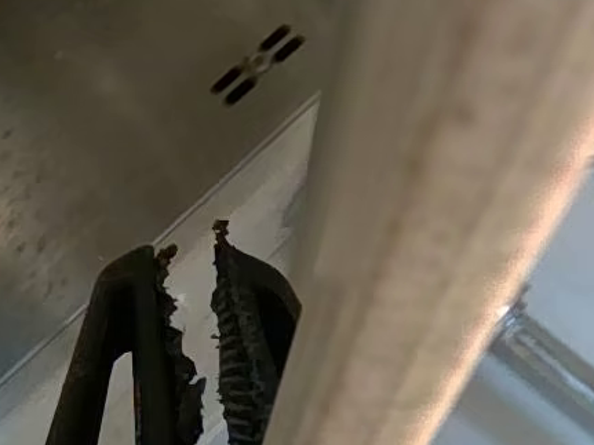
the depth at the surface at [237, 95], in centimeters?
42.1 cm
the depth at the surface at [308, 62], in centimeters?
43.3 cm
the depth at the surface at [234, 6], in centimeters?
44.0 cm
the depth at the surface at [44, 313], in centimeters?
36.7 cm
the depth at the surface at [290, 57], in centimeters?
43.3 cm
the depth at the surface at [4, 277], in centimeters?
37.0 cm
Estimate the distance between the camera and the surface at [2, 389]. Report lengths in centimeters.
35.0 cm
